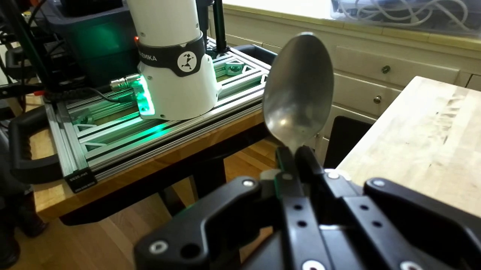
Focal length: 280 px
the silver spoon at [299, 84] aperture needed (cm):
4.1
